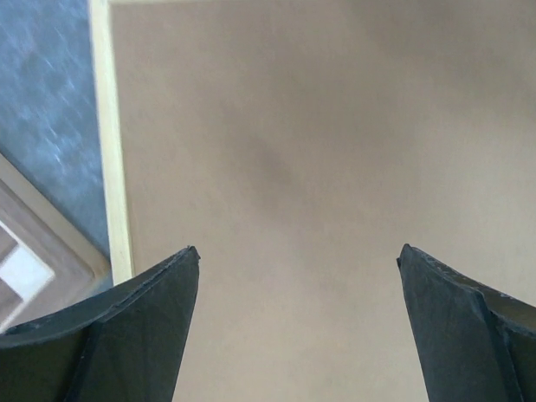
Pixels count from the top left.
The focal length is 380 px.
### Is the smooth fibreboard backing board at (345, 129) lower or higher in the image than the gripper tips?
Higher

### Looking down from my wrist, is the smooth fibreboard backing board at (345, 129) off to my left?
No

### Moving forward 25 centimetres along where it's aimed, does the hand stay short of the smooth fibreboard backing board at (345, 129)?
No

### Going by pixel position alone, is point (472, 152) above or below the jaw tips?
Above

